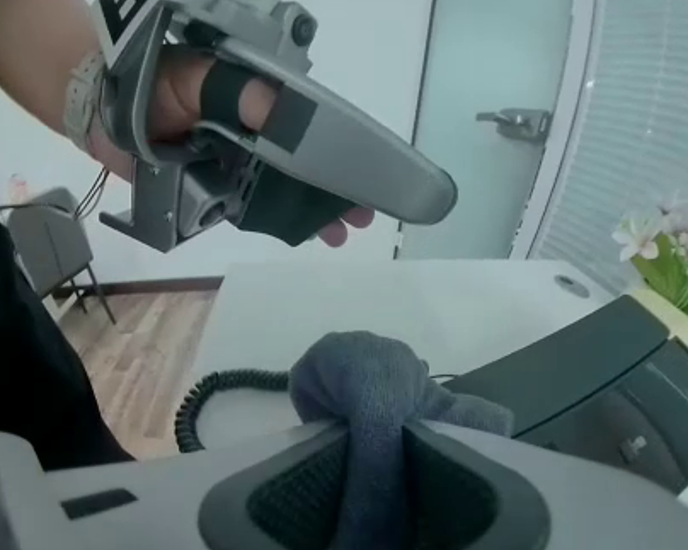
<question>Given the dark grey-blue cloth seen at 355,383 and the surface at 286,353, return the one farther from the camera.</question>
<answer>The surface at 286,353</answer>
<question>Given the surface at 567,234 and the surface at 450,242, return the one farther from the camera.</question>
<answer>The surface at 450,242</answer>
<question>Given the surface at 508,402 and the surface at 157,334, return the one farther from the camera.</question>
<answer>The surface at 157,334</answer>
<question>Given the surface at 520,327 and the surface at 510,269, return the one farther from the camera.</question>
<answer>The surface at 510,269</answer>
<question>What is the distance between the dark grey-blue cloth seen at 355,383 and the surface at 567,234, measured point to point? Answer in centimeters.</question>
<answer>60.6 cm</answer>
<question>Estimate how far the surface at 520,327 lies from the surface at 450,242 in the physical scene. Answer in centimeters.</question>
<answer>78.4 cm</answer>
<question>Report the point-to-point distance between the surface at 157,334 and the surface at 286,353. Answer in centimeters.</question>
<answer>149.1 cm</answer>
